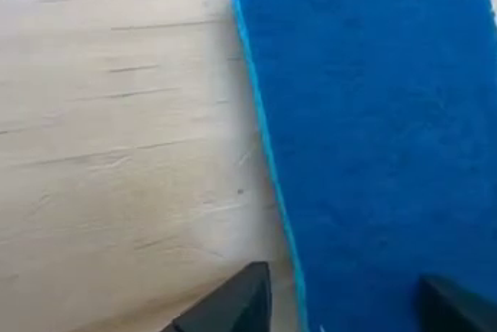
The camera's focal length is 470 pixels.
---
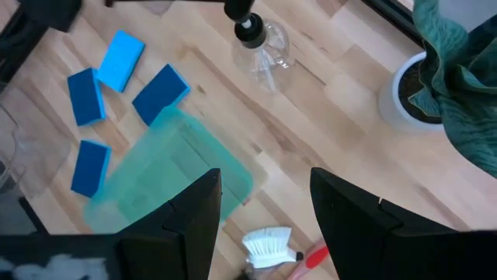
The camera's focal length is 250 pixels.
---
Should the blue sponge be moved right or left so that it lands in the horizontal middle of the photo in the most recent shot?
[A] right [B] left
[A] right
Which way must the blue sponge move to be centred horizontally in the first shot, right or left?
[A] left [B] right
[A] left
